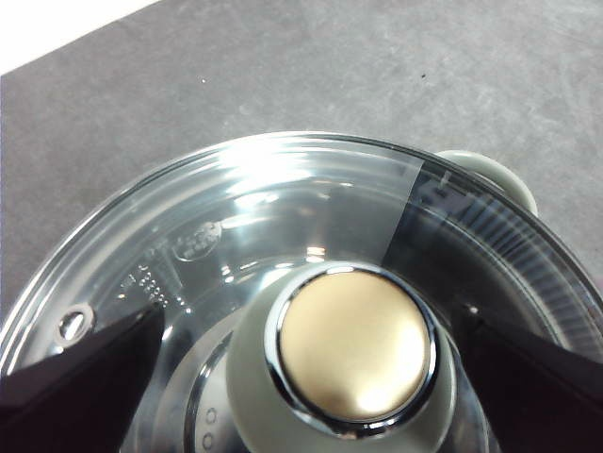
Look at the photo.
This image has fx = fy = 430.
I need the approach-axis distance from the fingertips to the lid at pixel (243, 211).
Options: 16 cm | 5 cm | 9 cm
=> 9 cm
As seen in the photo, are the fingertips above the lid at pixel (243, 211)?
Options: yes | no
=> no
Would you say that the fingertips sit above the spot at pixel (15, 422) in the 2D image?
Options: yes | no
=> yes
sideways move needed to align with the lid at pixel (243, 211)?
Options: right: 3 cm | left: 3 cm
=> left: 3 cm
